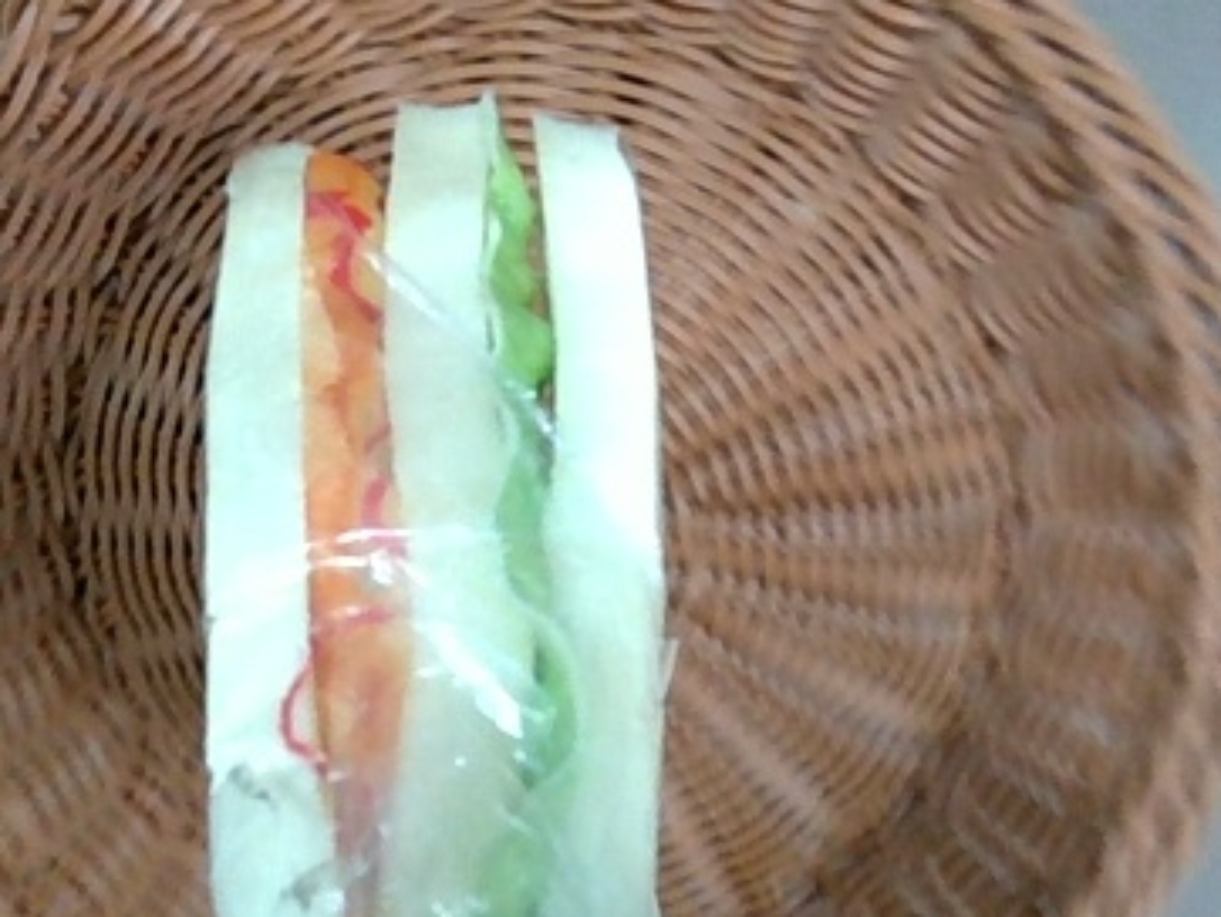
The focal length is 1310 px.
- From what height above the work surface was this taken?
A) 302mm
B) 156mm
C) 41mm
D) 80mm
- A
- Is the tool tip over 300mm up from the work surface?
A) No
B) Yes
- A
